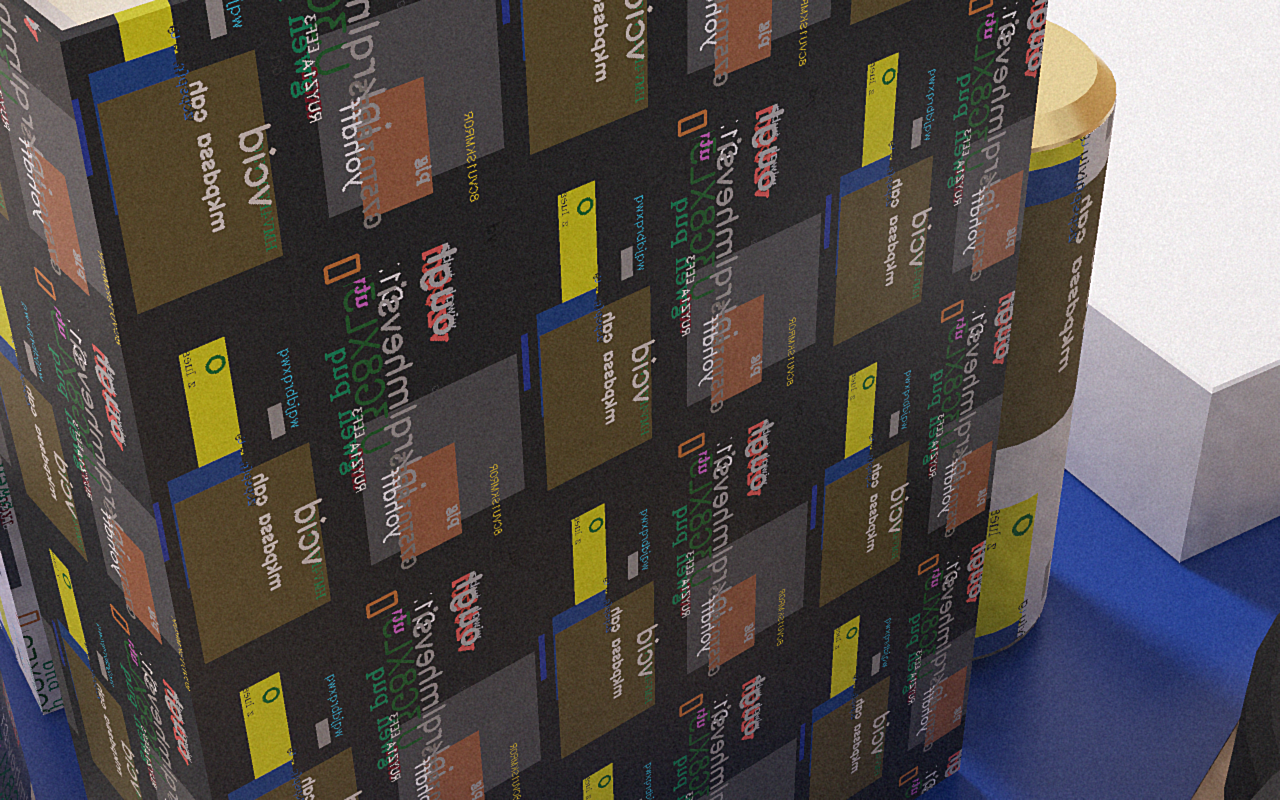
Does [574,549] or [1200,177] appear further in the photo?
[1200,177]

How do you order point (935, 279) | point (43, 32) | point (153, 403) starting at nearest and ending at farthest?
point (43, 32) < point (153, 403) < point (935, 279)

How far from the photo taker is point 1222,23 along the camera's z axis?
1.903 feet

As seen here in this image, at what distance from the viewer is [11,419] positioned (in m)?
0.294

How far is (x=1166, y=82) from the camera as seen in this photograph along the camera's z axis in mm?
554

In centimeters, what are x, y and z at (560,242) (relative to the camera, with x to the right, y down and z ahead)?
(-1.1, -2.1, 28.0)

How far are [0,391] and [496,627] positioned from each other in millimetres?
78

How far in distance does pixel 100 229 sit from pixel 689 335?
10.0 centimetres

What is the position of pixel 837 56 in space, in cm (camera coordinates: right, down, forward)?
(2.8, -4.9, 29.7)

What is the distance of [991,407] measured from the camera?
0.368m

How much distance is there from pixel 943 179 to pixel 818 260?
2.7cm

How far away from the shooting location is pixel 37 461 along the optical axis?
292 millimetres

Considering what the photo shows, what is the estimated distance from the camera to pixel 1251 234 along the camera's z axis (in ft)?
1.623

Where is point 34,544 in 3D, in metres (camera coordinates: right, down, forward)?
(-0.090, 0.022, 0.312)

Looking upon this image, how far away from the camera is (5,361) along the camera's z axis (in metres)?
0.284

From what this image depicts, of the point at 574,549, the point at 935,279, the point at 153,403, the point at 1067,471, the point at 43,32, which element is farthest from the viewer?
the point at 1067,471

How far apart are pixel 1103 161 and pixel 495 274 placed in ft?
0.513

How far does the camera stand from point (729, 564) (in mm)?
340

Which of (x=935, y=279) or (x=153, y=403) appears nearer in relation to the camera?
(x=153, y=403)

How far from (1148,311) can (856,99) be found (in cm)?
18.6

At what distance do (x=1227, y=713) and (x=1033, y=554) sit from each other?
0.053 metres

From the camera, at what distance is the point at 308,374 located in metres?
0.262
